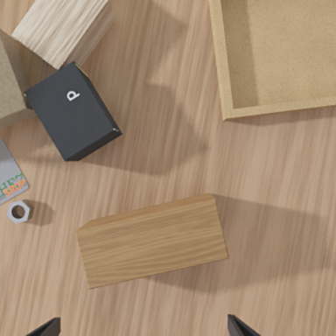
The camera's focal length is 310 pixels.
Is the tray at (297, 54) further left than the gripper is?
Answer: no
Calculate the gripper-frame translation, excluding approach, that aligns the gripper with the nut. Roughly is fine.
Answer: 13 cm left, then 2 cm up
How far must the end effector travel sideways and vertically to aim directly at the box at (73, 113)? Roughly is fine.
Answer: 6 cm left, then 11 cm up
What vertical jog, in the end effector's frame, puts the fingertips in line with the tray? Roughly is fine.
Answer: 17 cm up
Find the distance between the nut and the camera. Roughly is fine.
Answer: 29 cm
